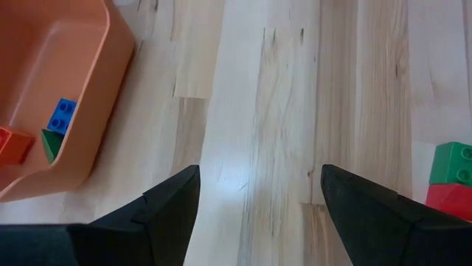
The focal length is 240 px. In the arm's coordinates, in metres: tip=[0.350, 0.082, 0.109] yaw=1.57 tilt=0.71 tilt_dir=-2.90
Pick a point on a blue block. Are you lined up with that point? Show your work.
Blue block: at (60, 121)
Going straight down, the gripper lands at: (274, 195)
Error right in the image: about -0.189 m
Error up in the image: about 0.065 m
Image right, in the arm's axes = (cos(yaw), sin(yaw)) = (cos(1.57), sin(1.57)) = (0.001, 1.000)
Image up, in the arm's axes = (-sin(yaw), cos(yaw)) = (-1.000, 0.001)
Move = error right * image right + error up * image up = -0.189 * (0.001, 1.000) + 0.065 * (-1.000, 0.001) = (-0.065, -0.189) m
Goal = tip + move = (0.350, 0.082) + (-0.065, -0.189) = (0.285, -0.107) m
Length of the move = sqrt((-0.065)^2 + (-0.189)^2) = 0.200 m
Lined up (within 0.02 m)? 0.200 >= 0.02, so no
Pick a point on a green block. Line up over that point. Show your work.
Green block: at (451, 171)
Going straight down, the gripper lands at: (274, 195)
Error right in the image: about 0.127 m
Error up in the image: about 0.013 m
Image right, in the arm's axes = (cos(yaw), sin(yaw)) = (cos(1.57), sin(1.57)) = (0.001, 1.000)
Image up, in the arm's axes = (-sin(yaw), cos(yaw)) = (-1.000, 0.001)
Move = error right * image right + error up * image up = 0.127 * (0.001, 1.000) + 0.013 * (-1.000, 0.001) = (-0.013, 0.127) m
Goal = tip + move = (0.350, 0.082) + (-0.013, 0.127) = (0.337, 0.209) m
Length of the move = sqrt((-0.013)^2 + 0.127^2) = 0.128 m
Lined up before the move (within 0.02 m)? 0.128 >= 0.02, so no
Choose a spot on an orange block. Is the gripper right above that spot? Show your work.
Orange block: at (15, 140)
Going straight down, the gripper lands at: (274, 195)
Error right in the image: about -0.242 m
Error up in the image: about 0.052 m
Image right, in the arm's axes = (cos(yaw), sin(yaw)) = (cos(1.57), sin(1.57)) = (0.001, 1.000)
Image up, in the arm's axes = (-sin(yaw), cos(yaw)) = (-1.000, 0.001)
Move = error right * image right + error up * image up = -0.242 * (0.001, 1.000) + 0.052 * (-1.000, 0.001) = (-0.052, -0.242) m
Goal = tip + move = (0.350, 0.082) + (-0.052, -0.242) = (0.298, -0.160) m
Length of the move = sqrt((-0.052)^2 + (-0.242)^2) = 0.248 m
Lined up (within 0.02 m)? 0.248 >= 0.02, so no
